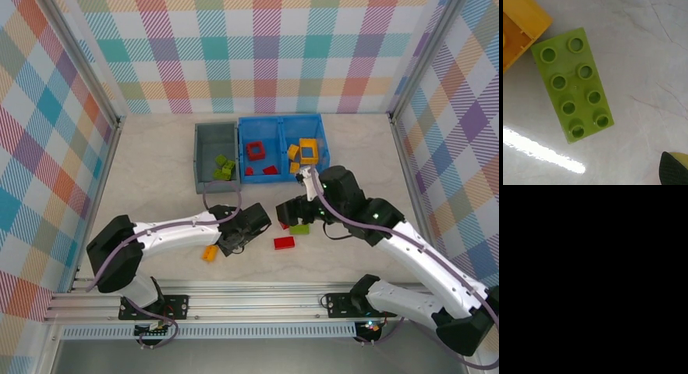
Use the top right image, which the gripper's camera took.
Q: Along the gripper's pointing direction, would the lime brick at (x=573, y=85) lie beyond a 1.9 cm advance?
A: yes
